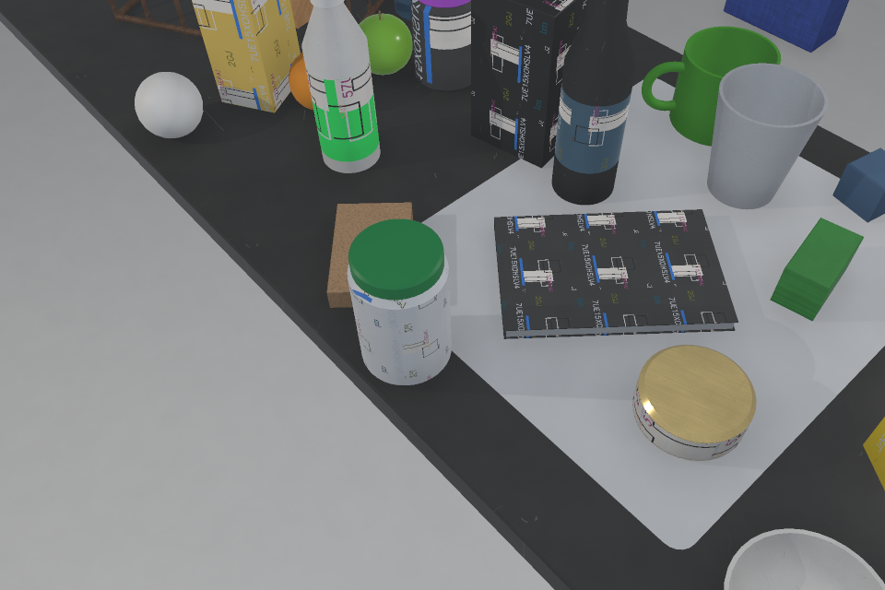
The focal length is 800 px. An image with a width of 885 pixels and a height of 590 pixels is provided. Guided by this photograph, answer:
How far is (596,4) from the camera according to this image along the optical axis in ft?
2.027

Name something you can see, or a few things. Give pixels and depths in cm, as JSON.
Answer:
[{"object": "cup", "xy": [758, 146], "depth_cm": 67.9}, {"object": "box", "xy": [816, 268], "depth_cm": 64.5}]

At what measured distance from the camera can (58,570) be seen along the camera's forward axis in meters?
1.331

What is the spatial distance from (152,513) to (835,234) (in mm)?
1184

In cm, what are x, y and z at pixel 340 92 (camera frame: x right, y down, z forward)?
(-9.2, -18.3, 72.2)

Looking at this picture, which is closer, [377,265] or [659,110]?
[377,265]

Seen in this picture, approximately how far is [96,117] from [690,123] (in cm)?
64.8

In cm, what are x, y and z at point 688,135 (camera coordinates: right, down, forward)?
(25.0, -16.2, 81.1)

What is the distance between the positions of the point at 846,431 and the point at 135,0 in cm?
92.7

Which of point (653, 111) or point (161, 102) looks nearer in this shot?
point (161, 102)

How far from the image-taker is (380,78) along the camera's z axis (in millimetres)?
894

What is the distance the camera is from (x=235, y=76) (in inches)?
33.04

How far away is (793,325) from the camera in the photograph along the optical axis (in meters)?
0.662

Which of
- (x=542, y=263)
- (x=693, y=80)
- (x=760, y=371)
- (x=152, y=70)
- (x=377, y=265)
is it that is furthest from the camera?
(x=152, y=70)

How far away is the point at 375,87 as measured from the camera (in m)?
0.885

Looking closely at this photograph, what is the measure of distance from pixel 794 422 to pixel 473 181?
0.363 m

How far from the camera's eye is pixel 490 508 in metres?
0.571

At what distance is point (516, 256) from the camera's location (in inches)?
27.69
